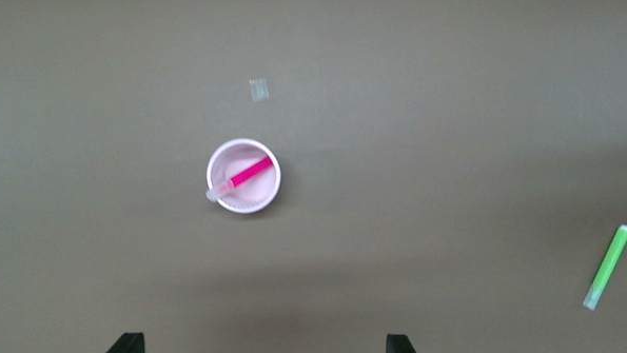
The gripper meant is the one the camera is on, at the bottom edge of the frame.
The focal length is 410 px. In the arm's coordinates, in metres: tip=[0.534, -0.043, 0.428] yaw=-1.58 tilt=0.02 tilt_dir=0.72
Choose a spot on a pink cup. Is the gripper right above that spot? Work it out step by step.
Pink cup: at (258, 204)
Where the gripper would land: (291, 210)
Gap right in the image ≈ -0.041 m
Gap up in the image ≈ 0.016 m
Image right, in the arm's axes = (cos(yaw), sin(yaw)) = (cos(-1.58), sin(-1.58)) = (-0.009, -1.000)
Image up, in the arm's axes = (-sin(yaw), cos(yaw)) = (1.000, -0.009)
Move = gap right · image right + gap up · image up = -0.041 · (-0.009, -1.000) + 0.016 · (1.000, -0.009) = (0.016, 0.041) m
New position = tip + move = (0.534, -0.043) + (0.016, 0.041) = (0.550, -0.002) m
Length of the move = √(0.016² + 0.041²) = 0.044 m
Lined up (within 0.02 m)? 0.044 ≥ 0.02, so no
